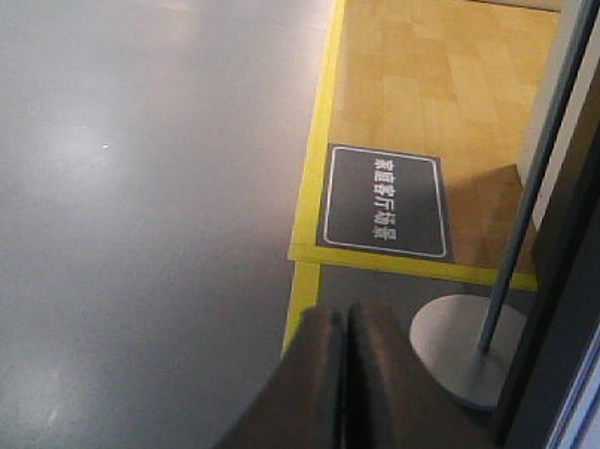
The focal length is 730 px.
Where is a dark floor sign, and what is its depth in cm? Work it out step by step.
Position in the image: (384, 204)
Opposite edges: (325, 194), (446, 209)
Apparent span = √((446 − 325)² + (209 − 194)²) = 122 px
Real span ≈ 29.6 cm
Distance from the camera = focal length × real span / apparent span = 730 × 29.6 / 122 = 177.1 cm
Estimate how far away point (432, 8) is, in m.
3.02
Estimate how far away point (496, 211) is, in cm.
180.3
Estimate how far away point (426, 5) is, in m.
3.04
